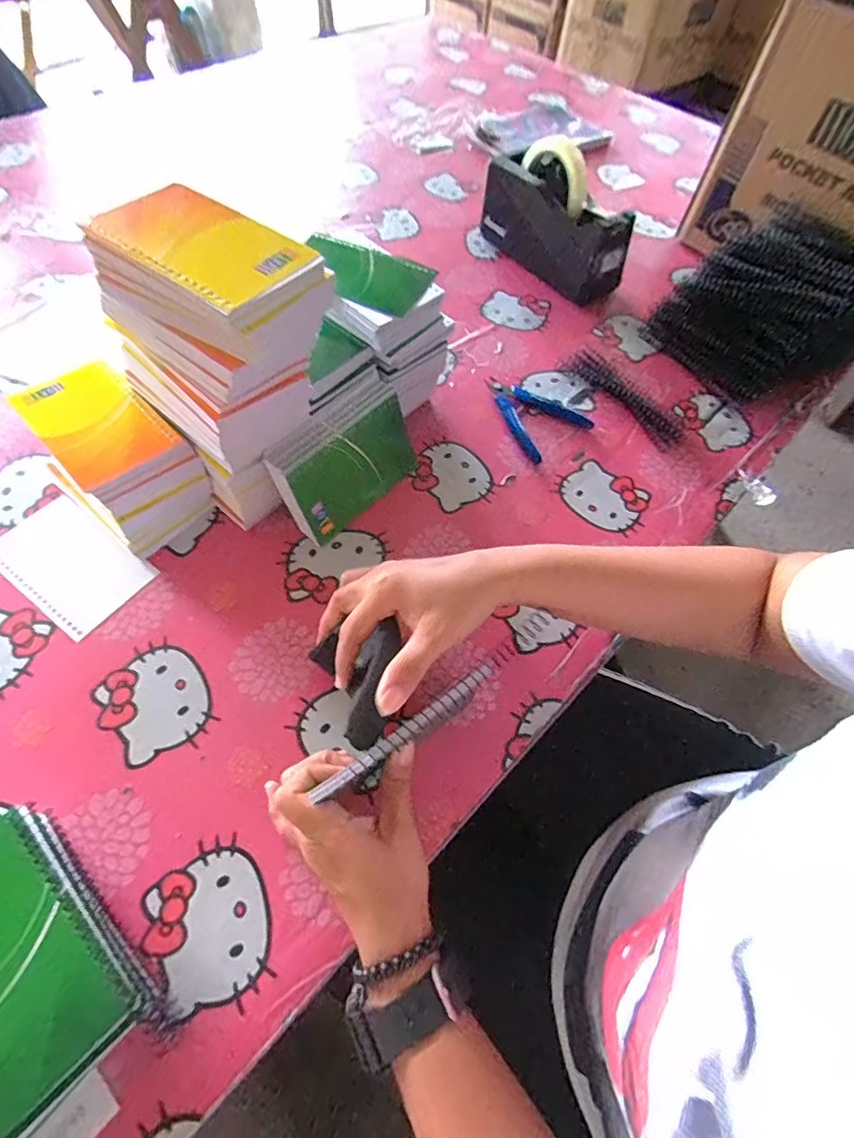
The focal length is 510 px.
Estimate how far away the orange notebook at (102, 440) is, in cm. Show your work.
Edges: (7, 398), (195, 455)
Physical span parallel to the image plane ~ 15.9 cm
Span in the image = sqrt((195 - 7)**2 + (455 - 398)**2) = 196 px
Distance from the camera = focal length * physical span / span in the image = 510 * 15.9 / 196 = 41.4 cm
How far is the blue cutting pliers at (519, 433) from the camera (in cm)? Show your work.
Edges: (493, 387), (542, 460)
Physical span parallel to the image plane ~ 9.4 cm
Span in the image = sqrt((542 - 493)**2 + (460 - 387)**2) = 88 px
Distance from the camera = focal length * physical span / span in the image = 510 * 9.4 / 88 = 54.5 cm
